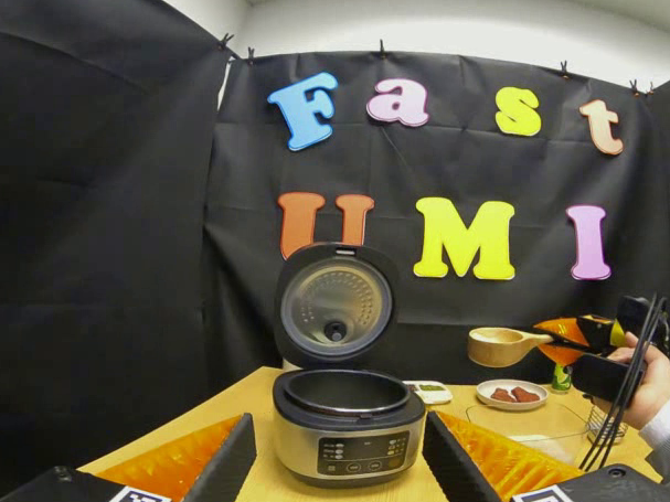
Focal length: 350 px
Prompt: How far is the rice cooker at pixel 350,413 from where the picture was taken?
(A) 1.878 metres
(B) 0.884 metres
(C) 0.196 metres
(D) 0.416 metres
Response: D

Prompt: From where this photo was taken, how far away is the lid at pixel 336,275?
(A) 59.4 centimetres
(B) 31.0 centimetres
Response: A

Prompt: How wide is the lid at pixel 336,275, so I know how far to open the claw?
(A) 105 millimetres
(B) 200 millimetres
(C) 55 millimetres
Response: B

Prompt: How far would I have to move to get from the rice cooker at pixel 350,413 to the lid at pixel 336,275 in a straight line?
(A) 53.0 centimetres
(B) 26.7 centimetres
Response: B

